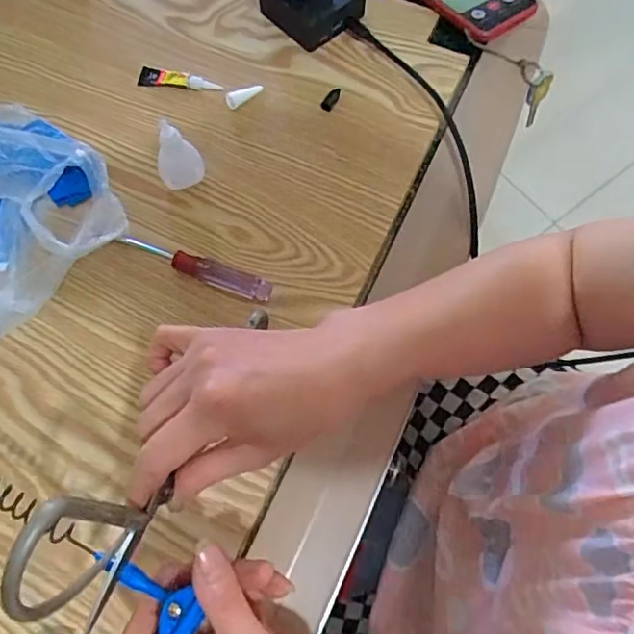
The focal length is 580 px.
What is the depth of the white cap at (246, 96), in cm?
52.7
